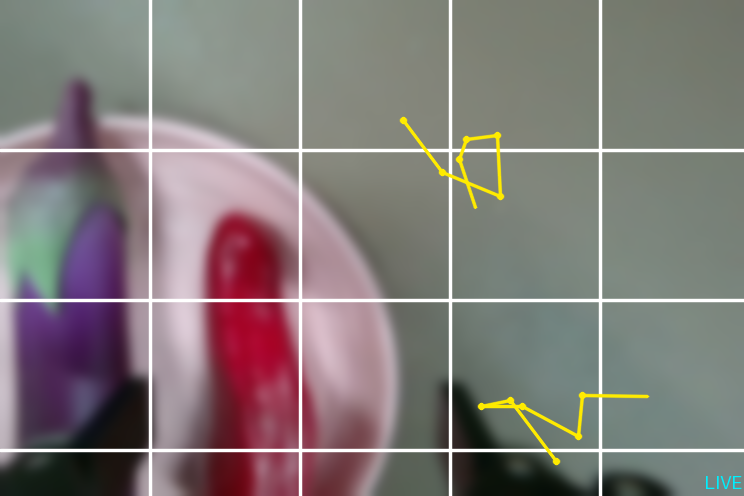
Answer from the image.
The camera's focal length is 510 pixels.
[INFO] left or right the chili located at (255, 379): left
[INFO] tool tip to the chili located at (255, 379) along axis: 1.2 cm
